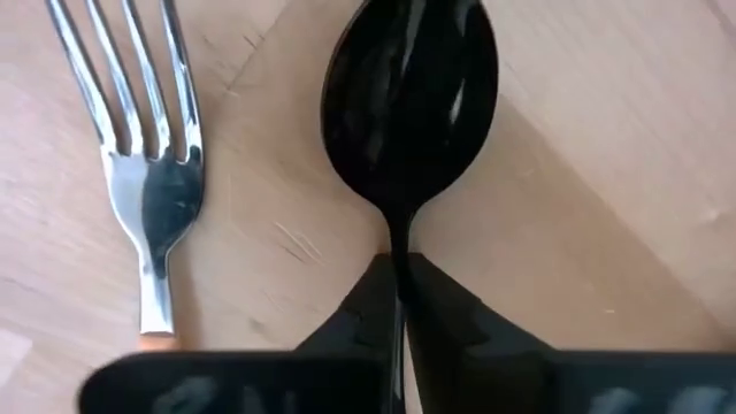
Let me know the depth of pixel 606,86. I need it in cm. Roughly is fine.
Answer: About 9 centimeters
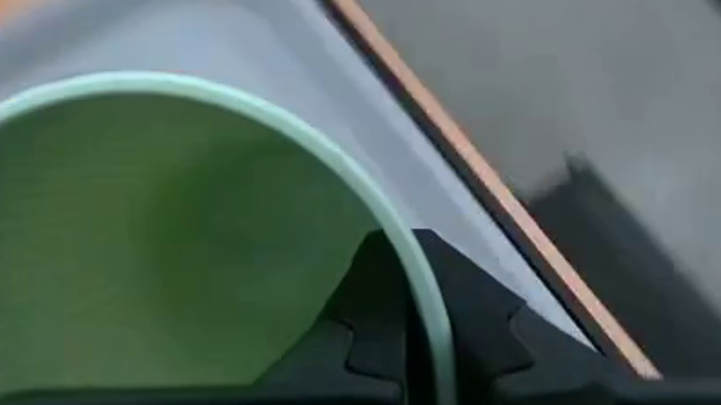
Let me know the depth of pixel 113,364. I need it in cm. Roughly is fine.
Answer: About 13 centimeters
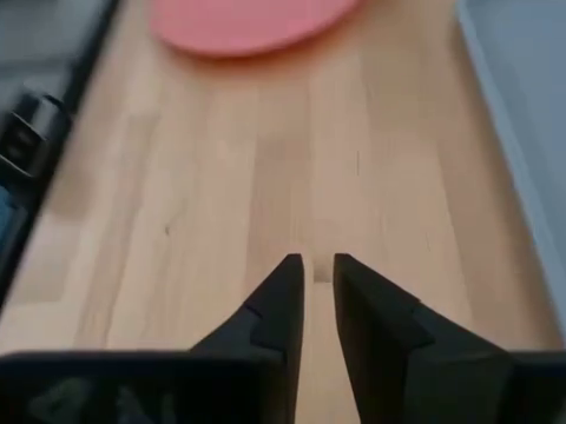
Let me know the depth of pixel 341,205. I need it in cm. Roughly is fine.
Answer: About 28 centimeters
